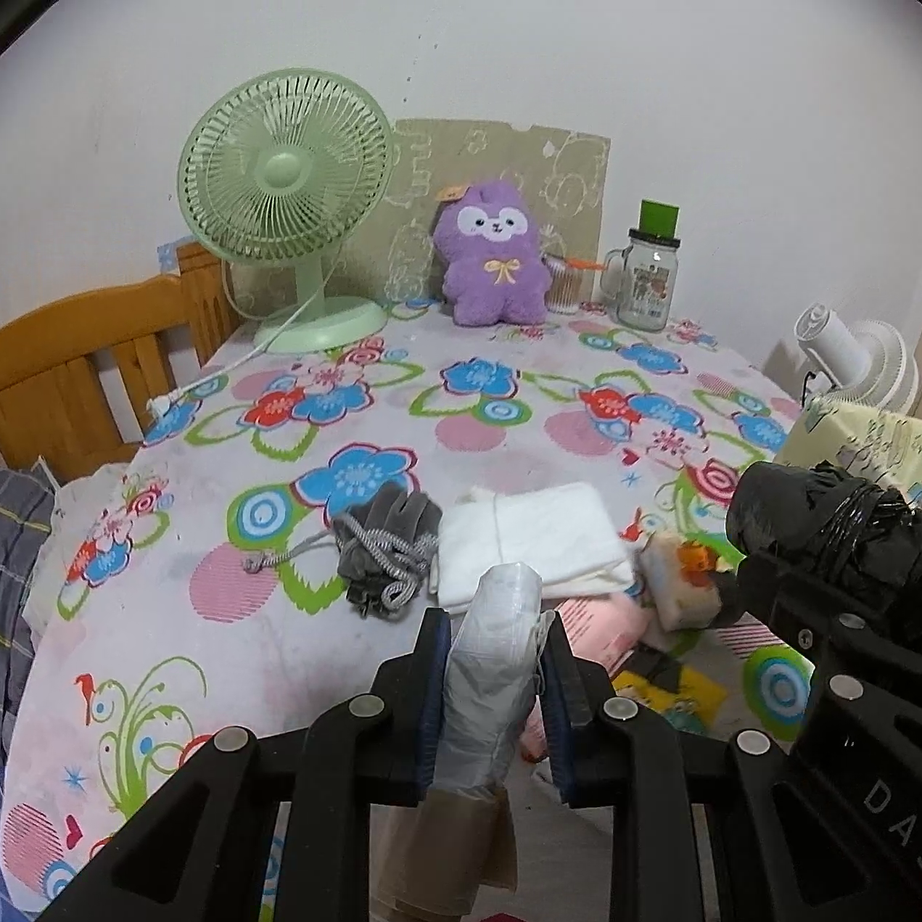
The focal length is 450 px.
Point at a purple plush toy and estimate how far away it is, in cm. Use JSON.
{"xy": [496, 279], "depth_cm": 49.4}
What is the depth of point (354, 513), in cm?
21.1
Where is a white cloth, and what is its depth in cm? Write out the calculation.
Location: (561, 532)
Edges: (437, 554), (616, 532)
Size in pixels = √((616 − 437)² + (554 − 532)²) = 180 px
Actual size ≈ 8.5 cm
Depth = focal length × actual size / size in pixels = 450 × 8.5 / 180 = 21.2 cm
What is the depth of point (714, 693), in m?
0.16
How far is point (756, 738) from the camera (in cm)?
6.1
